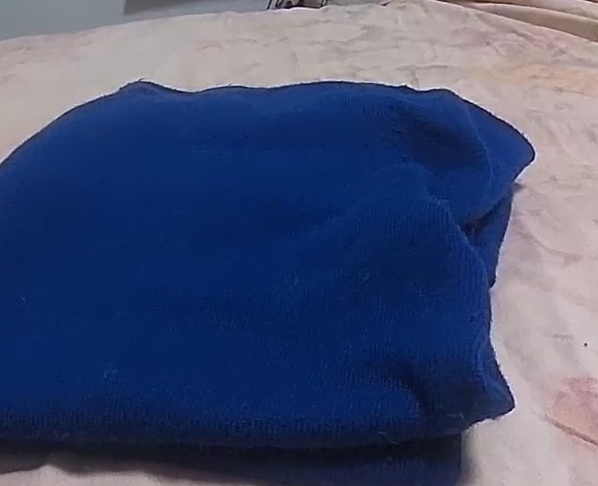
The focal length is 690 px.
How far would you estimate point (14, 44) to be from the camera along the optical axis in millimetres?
810

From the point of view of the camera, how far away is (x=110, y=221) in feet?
0.764

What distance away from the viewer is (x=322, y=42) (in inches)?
23.53

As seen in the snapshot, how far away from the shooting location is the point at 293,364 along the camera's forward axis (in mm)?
168

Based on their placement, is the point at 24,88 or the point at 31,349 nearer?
the point at 31,349

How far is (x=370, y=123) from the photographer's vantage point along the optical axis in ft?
0.912

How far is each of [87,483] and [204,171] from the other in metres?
0.129

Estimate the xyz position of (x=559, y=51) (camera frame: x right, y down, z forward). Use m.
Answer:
(0.216, -0.170, 0.539)

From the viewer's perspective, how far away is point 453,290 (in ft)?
0.562

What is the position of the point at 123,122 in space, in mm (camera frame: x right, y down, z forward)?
(-80, -57, 303)

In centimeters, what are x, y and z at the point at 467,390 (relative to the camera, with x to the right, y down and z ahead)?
(3.7, 3.2, 14.6)

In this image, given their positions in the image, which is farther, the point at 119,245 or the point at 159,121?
the point at 159,121

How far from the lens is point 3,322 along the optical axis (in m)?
0.192

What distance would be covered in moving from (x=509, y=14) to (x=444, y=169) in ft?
1.591

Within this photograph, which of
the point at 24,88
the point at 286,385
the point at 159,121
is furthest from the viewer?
the point at 24,88

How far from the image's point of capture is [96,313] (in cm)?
19.2

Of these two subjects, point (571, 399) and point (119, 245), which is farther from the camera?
point (119, 245)

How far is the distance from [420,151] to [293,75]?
265 mm

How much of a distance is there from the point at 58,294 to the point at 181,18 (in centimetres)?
65.0

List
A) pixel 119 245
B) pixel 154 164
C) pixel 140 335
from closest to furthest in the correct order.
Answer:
pixel 140 335 < pixel 119 245 < pixel 154 164

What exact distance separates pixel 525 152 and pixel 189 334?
0.170 metres

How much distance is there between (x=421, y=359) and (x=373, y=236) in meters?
0.052

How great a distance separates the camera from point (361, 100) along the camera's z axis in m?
0.294
